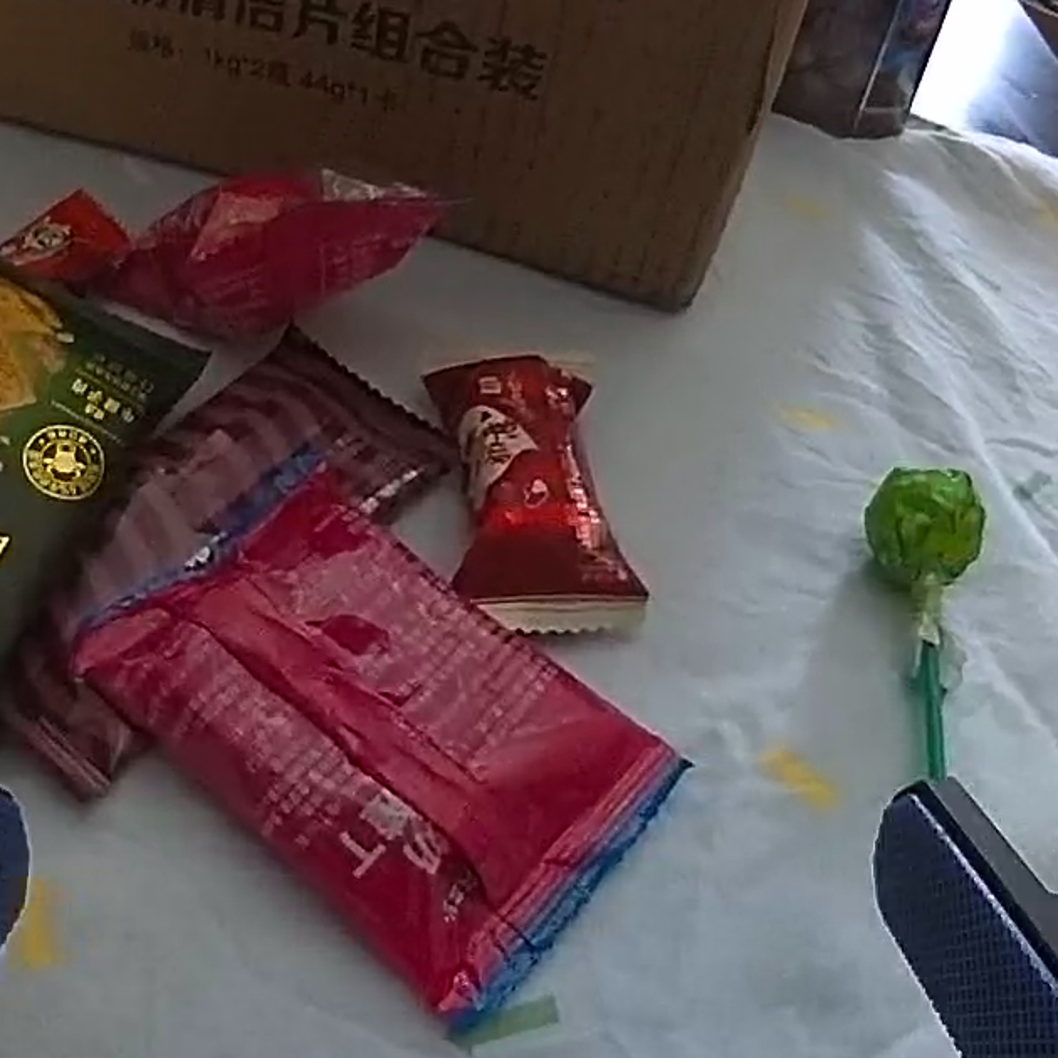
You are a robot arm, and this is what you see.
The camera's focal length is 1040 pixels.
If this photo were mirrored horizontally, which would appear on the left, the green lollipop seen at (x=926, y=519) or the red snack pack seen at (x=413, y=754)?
The green lollipop.
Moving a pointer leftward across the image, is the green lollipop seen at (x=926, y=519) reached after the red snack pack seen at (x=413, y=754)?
No.
